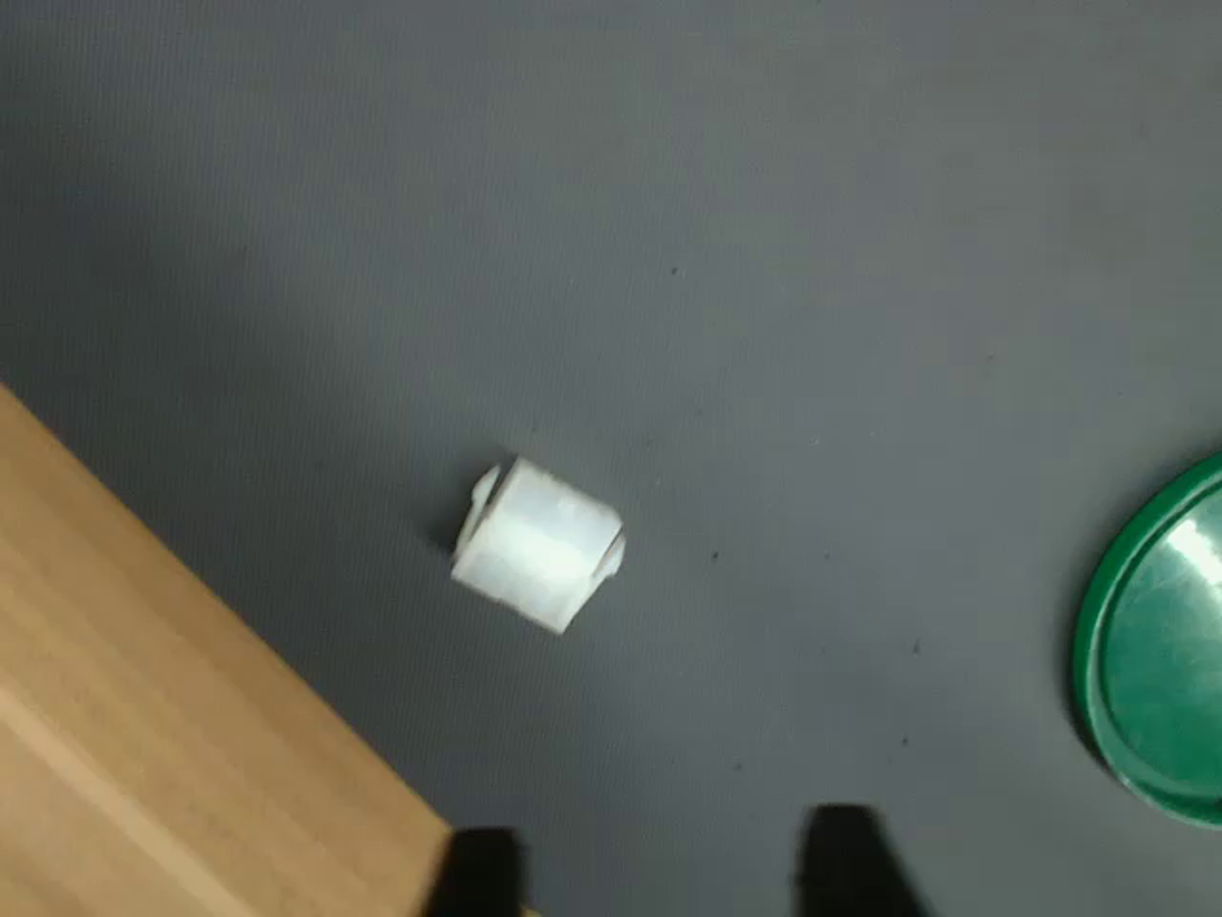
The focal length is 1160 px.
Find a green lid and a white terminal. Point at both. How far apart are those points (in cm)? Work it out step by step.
Green lid: at (1165, 669), depth ≈ 24.7 cm
White terminal: at (539, 545), depth ≈ 21.9 cm
Gap in the image plane ≈ 13.4 cm
Depth gap = 24.7 - 21.9 = 2.8 cm
Total distance = √(gap in the image plane² + depth gap²) = √(13.4² + 2.8²) = 13.7 cm
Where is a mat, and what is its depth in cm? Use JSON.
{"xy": [764, 228], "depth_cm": 21.8}
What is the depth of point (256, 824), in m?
0.239
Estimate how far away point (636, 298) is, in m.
0.220
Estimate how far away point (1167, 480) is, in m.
0.240
